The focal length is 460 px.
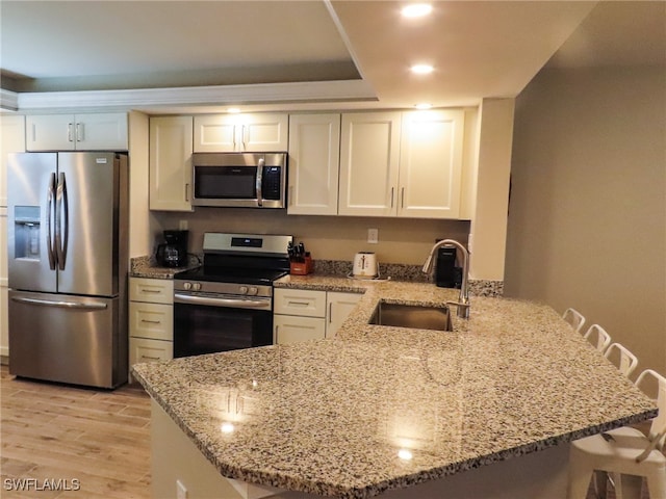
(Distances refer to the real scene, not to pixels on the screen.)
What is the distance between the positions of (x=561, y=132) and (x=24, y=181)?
405cm

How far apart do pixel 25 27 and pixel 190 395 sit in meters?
2.56

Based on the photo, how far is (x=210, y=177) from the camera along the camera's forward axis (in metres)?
3.54

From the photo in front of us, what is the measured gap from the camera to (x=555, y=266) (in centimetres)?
338

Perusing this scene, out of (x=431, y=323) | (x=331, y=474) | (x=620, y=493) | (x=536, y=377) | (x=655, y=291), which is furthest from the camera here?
(x=655, y=291)

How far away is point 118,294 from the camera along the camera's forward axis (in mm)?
3467

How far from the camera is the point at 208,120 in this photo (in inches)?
140

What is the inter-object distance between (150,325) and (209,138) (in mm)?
1528

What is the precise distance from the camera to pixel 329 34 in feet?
8.54

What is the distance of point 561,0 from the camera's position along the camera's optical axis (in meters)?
1.46

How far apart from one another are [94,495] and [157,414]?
1244mm

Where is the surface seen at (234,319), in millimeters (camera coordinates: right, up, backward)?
(-709, -507, -3285)

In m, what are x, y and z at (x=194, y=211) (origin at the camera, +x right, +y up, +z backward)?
(-1.18, 0.32, -3.87)

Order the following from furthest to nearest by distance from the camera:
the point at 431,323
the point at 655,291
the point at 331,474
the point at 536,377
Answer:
the point at 655,291 > the point at 431,323 > the point at 536,377 > the point at 331,474

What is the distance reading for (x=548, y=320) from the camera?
229 cm

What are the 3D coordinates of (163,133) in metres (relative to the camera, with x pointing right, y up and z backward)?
(-1.35, 0.93, -3.64)

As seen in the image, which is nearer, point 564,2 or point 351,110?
point 564,2

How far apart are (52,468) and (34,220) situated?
194cm

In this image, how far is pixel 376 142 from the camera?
10.8 ft

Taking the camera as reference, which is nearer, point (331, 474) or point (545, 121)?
point (331, 474)

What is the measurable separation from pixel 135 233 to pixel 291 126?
1.48 m

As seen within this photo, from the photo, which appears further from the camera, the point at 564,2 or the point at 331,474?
the point at 564,2

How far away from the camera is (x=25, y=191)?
3518 mm
